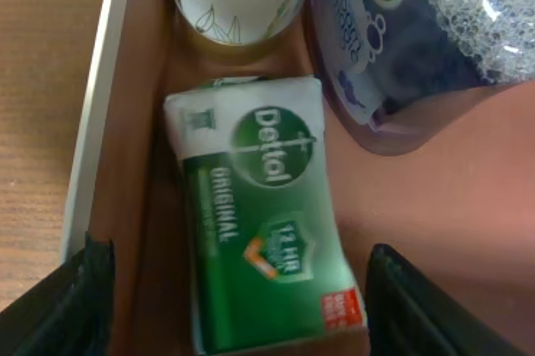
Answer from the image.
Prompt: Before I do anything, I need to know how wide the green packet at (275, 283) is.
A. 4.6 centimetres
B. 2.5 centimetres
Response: A.

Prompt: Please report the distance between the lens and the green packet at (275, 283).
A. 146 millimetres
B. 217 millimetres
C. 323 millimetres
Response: A.

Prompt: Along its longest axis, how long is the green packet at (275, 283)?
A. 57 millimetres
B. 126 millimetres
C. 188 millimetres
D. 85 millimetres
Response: D.

